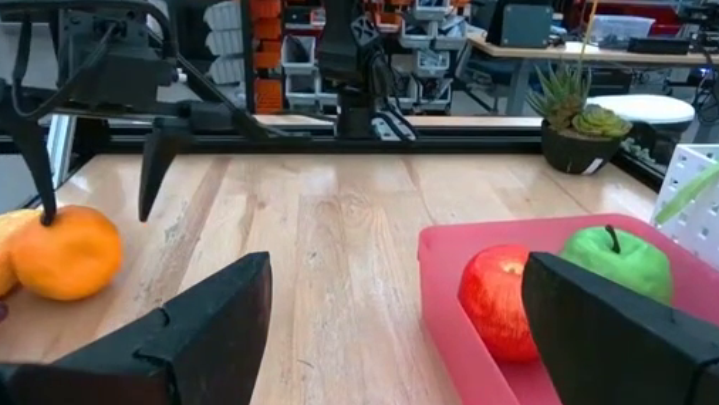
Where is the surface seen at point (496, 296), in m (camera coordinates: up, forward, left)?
(-0.058, 0.285, -0.085)

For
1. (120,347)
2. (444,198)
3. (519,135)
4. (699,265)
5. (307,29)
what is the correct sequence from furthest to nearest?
(307,29) → (519,135) → (444,198) → (699,265) → (120,347)

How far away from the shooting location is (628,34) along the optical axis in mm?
2153

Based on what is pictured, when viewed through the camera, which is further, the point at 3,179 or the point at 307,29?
the point at 307,29

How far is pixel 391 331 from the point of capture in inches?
13.58

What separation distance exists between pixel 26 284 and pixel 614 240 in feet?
1.407

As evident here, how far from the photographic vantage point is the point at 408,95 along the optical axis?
224.1 centimetres

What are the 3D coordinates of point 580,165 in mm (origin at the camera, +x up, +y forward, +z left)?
(50, 610, -295)

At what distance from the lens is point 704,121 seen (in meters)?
2.623

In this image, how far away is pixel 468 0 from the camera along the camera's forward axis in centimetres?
201.9

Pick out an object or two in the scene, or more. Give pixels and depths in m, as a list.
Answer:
- toy orange (66, 253): 0.330 m

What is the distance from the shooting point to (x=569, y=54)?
2.012 meters

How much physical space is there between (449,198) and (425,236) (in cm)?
22.0

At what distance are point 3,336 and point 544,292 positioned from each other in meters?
0.378

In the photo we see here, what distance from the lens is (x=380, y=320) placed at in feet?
1.167

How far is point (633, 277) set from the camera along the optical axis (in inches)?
11.84

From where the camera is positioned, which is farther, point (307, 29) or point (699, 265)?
point (307, 29)
